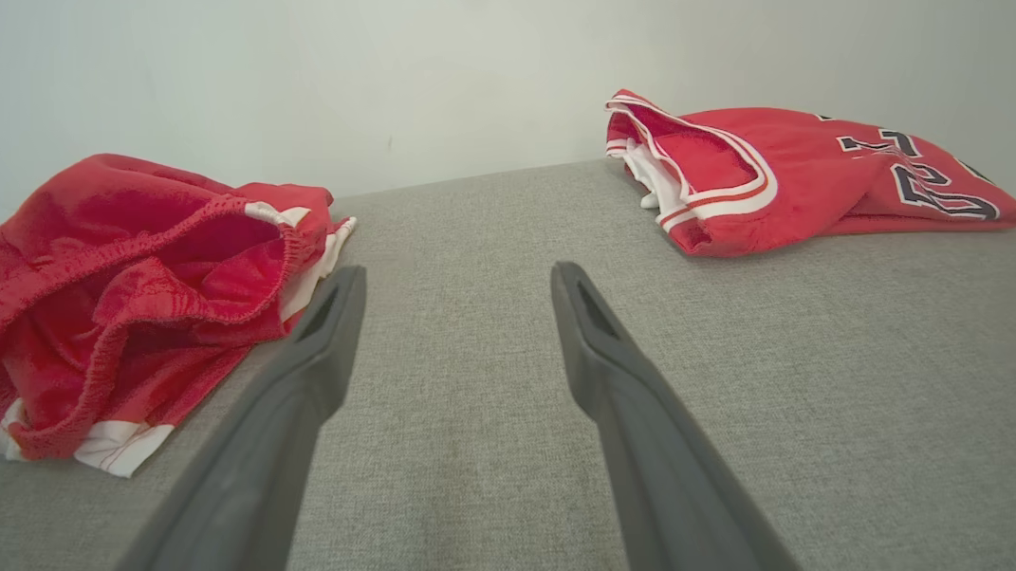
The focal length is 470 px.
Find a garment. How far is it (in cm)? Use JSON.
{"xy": [152, 268], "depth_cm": 21.3}
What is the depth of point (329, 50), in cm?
53.9
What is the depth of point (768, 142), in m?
0.32
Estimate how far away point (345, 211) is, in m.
0.41
